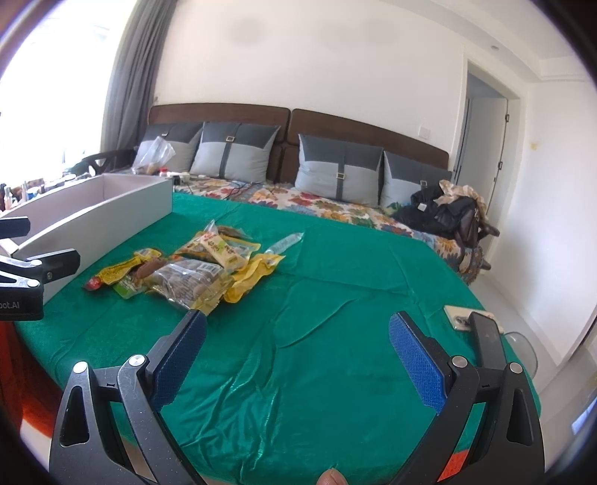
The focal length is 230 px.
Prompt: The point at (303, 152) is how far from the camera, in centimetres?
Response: 141.8 centimetres

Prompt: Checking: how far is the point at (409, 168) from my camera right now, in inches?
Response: 54.0 inches

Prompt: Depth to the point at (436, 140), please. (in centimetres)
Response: 142.7 centimetres

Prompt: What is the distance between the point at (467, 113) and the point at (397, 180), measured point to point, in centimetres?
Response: 135.9 centimetres

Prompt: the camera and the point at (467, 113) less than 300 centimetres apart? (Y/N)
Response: Y

